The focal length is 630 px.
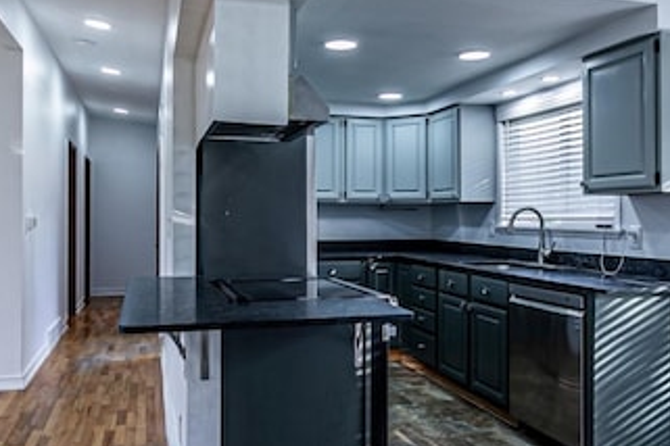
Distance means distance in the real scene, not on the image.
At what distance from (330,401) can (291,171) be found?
3.32 ft

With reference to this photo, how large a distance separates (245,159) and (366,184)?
3.01 metres

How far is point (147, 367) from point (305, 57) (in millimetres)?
2737

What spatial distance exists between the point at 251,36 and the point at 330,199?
3.36 meters

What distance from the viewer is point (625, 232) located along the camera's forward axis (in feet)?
11.5

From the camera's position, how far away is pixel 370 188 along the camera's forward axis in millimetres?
5688

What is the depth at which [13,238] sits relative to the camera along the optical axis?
166 inches

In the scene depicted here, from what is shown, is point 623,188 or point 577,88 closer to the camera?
point 623,188

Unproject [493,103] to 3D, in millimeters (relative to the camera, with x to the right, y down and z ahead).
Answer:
(1240, -942, 4909)

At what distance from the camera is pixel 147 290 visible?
244 centimetres

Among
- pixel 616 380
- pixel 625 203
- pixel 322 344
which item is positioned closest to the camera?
pixel 322 344

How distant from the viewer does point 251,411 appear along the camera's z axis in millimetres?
2308

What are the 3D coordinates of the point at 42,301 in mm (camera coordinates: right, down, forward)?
(-2414, 644, 5127)

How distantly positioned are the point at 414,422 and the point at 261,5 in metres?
2.48

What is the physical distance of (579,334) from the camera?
9.55 feet

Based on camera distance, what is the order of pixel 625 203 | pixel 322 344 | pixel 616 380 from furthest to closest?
1. pixel 625 203
2. pixel 616 380
3. pixel 322 344

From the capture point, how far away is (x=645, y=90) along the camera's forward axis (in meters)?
2.97

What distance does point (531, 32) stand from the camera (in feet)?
11.0

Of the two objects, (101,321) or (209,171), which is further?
(101,321)

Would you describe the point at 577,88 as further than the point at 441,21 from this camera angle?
Yes

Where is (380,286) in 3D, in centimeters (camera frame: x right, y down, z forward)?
(39, 54, 532)

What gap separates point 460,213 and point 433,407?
2.11m

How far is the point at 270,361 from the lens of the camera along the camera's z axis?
7.62 feet
